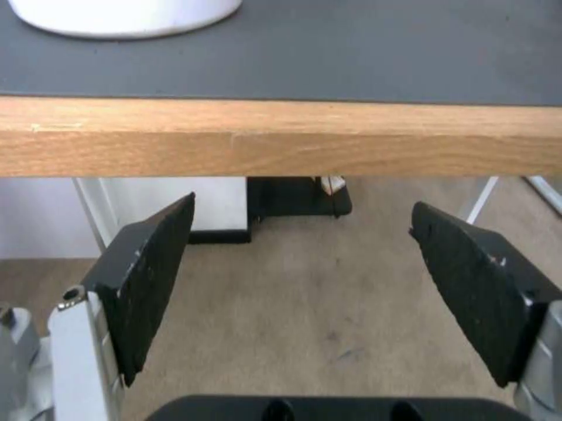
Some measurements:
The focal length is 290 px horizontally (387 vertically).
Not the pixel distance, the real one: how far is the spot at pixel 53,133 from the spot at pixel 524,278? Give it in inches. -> 7.4 inches
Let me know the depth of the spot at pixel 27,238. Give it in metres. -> 1.016 metres
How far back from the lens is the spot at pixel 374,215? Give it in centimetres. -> 127.8 centimetres
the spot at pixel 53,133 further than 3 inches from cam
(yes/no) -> Yes
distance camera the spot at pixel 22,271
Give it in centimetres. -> 102.3 centimetres
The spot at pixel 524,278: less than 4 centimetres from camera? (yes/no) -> No
